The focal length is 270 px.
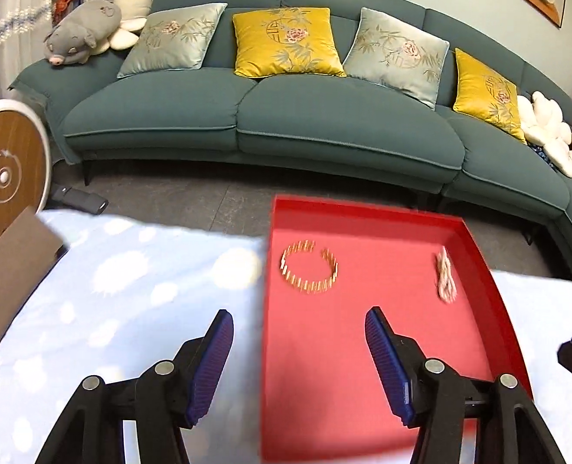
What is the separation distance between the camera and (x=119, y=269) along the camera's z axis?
0.824 ft

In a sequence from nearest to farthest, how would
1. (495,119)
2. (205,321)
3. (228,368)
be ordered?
(228,368) < (205,321) < (495,119)

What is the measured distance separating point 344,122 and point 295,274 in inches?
22.29

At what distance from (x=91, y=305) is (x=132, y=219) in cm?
73.9

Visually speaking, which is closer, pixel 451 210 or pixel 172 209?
pixel 172 209

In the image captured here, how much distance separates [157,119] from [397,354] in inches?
33.05

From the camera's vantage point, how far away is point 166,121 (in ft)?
2.277

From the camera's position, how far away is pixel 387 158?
0.717 m

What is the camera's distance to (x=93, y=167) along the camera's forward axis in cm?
107.3

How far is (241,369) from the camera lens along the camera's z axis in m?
0.198

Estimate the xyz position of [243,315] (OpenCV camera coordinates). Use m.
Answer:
(-0.039, 0.075, 0.233)

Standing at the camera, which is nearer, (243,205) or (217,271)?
(217,271)

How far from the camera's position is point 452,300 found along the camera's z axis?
0.259 meters

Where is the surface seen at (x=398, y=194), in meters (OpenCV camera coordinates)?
(0.483, -0.168, 1.081)

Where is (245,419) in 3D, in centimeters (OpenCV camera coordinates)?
(-3.4, 14.3, 16.9)

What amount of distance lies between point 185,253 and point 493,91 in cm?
136.8

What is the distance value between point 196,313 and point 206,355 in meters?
0.158

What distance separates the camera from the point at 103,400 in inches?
2.12

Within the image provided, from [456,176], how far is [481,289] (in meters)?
0.656

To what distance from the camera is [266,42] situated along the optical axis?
84.7 centimetres

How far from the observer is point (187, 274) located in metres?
0.256

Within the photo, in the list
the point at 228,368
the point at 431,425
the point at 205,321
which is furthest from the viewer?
the point at 205,321
